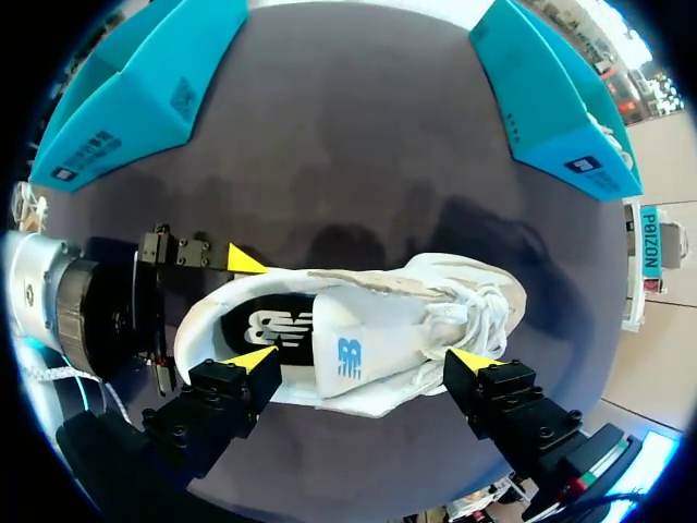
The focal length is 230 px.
Estimate the distance that separates the spot at (524, 296) and the spot at (232, 250). Use centimeters.

25.3 centimeters

Estimate the distance that separates the spot at (476, 133) and the spot at (198, 163). Use centimeters.

32.9 centimeters

Estimate the distance that separates the spot at (221, 240) and the spot at (288, 136). Use centimeters.

12.2 centimeters

Tell me the distance from the camera to the spot at (288, 136). Use centimeters.

19.5 centimeters

Which is nearer to us in this shot, the spot at (232, 250) or the spot at (221, 240)?

the spot at (232, 250)

What is the distance between the camera and the spot at (476, 133)? Use centimeters.

23.0 centimeters

